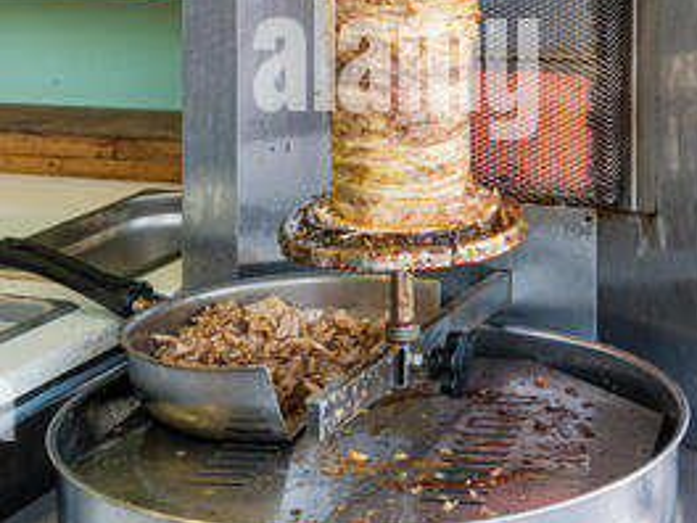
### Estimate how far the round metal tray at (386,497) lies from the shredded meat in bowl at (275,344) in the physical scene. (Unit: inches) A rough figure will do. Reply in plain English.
The 3D distance between the shredded meat in bowl at (275,344) and the round metal tray at (386,497) comes to 8 inches.

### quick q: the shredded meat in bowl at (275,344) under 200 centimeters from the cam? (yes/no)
Yes.

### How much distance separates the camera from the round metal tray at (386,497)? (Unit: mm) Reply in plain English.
The round metal tray at (386,497) lies at roughly 1436 millimeters from the camera.

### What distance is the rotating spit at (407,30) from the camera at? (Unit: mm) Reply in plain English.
From the lens, the rotating spit at (407,30) is about 1418 millimeters away.

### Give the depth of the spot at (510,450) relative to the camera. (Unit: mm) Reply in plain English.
Seen from the camera, the spot at (510,450) lies at a depth of 1519 millimeters.

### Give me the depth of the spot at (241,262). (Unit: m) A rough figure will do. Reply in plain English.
The spot at (241,262) appears at a camera distance of 1.80 meters.

